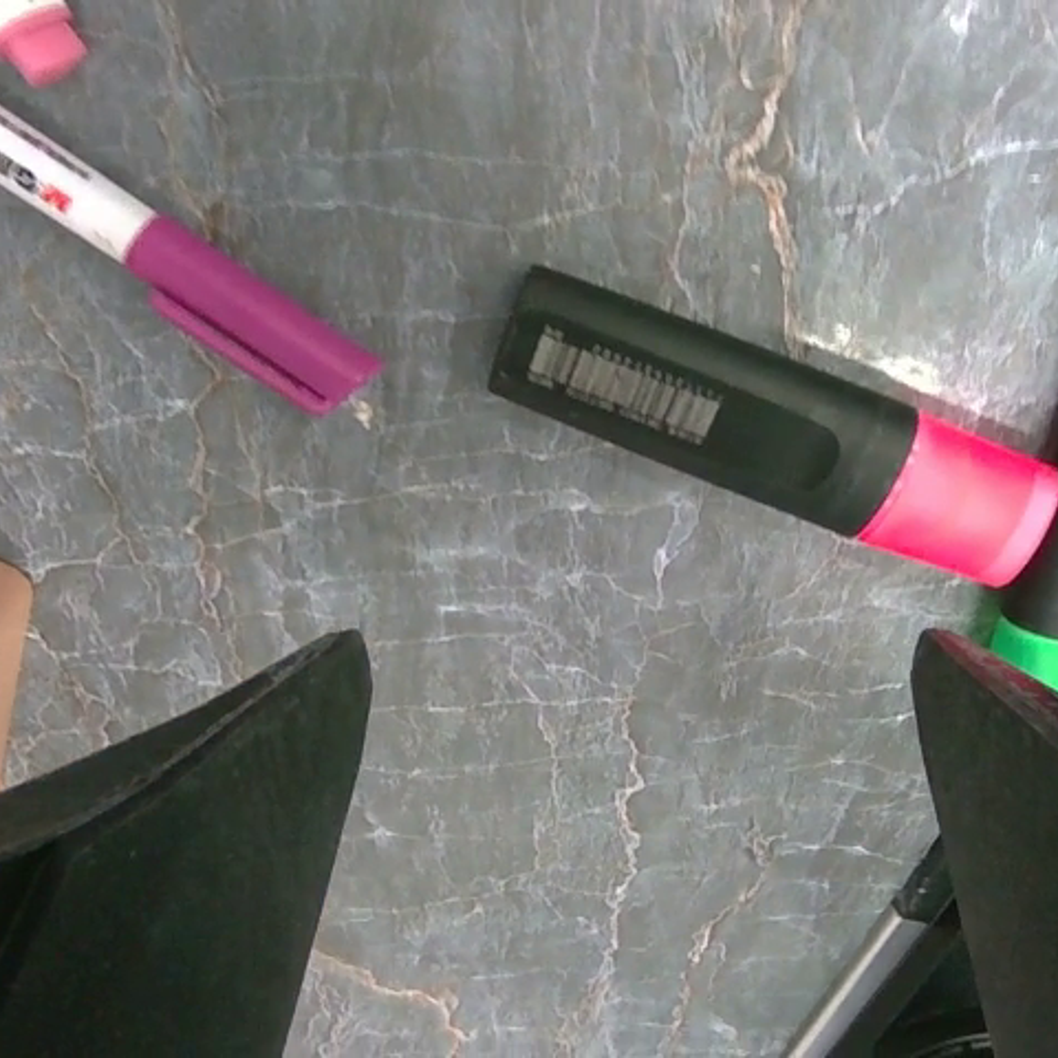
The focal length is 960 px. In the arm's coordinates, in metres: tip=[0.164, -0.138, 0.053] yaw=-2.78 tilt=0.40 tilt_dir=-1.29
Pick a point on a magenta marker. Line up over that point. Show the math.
Magenta marker: pixel (212, 296)
Spot straight below the gripper: (633, 517)
Gap right in the image ≈ -0.067 m
Gap up in the image ≈ 0.049 m
Image right, in the arm's axes = (cos(yaw), sin(yaw)) = (cos(-2.78), sin(-2.78)) = (-0.935, -0.354)
Image up, in the arm's axes = (-sin(yaw), cos(yaw)) = (0.354, -0.935)
Move = gap right · image right + gap up · image up = -0.067 · (-0.935, -0.354) + 0.049 · (0.354, -0.935) = (0.080, -0.022) m
Target = tip + move = (0.164, -0.138) + (0.080, -0.022) = (0.244, -0.160) m
Distance to move = √(0.080² + (-0.022)²) = 0.083 m
Already lined up (within 0.02 m)? 0.083 ≥ 0.02, so no
